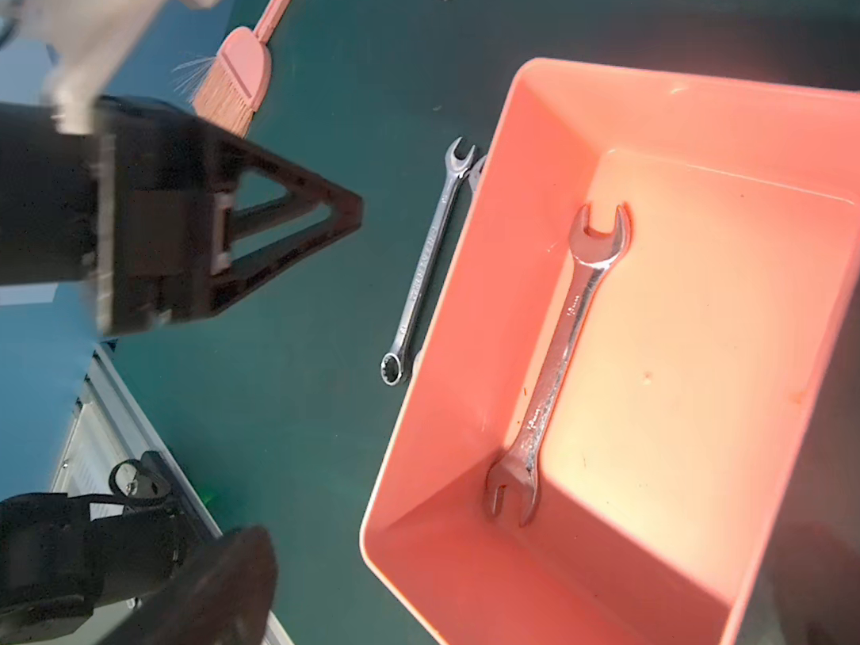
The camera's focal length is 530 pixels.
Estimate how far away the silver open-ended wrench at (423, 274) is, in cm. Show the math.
True size ≈ 15.6 cm
Opposite edges: (389, 385), (459, 158)
Size in pixels = √((459 - 389)² + (385 - 158)²) = 238 px
Distance = focal length × true size / size in pixels = 530 × 15.6 / 238 = 34.7 cm
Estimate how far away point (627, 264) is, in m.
0.29
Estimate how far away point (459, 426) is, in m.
0.28
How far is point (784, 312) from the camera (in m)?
0.24
